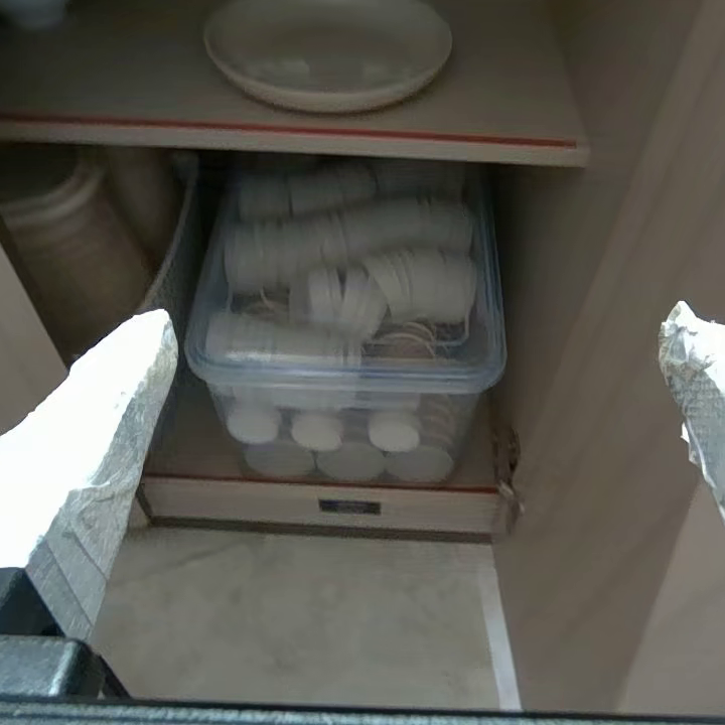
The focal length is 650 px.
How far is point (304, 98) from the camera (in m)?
0.485
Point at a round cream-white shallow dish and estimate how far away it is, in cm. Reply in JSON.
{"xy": [327, 50], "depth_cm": 57.9}
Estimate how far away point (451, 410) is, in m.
0.660
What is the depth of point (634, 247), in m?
0.390
